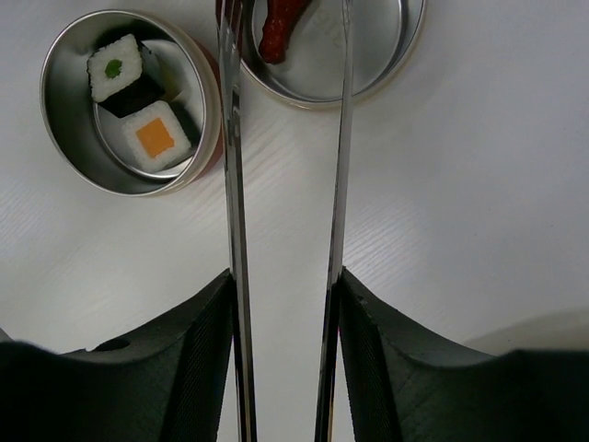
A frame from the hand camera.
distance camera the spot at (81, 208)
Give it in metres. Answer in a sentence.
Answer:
The distance between the lens and the spot at (81, 208) is 0.301 metres.
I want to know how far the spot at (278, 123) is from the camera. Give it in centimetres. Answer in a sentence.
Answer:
The z-distance from the camera to the spot at (278, 123) is 26.2 centimetres.
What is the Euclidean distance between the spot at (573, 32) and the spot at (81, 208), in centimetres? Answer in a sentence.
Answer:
The direct distance between the spot at (573, 32) and the spot at (81, 208) works out to 37.9 centimetres.
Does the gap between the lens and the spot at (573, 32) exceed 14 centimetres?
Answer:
yes
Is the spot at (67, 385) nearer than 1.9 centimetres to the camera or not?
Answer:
no
